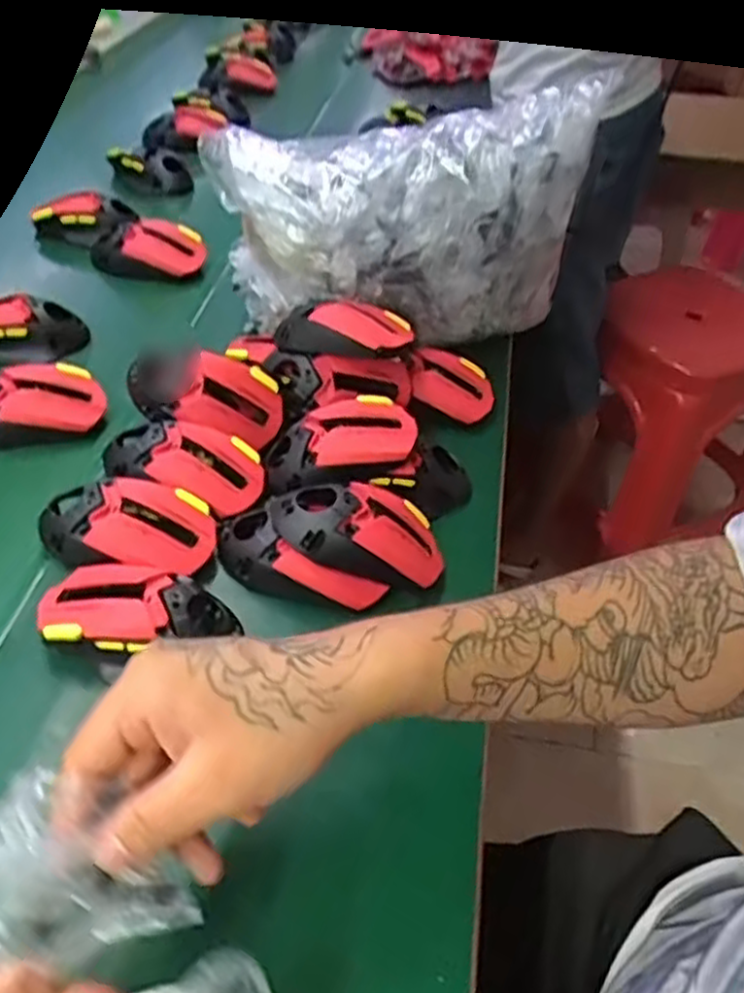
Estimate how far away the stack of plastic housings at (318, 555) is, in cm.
51.9
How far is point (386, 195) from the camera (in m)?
0.595
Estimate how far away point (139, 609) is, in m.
0.459
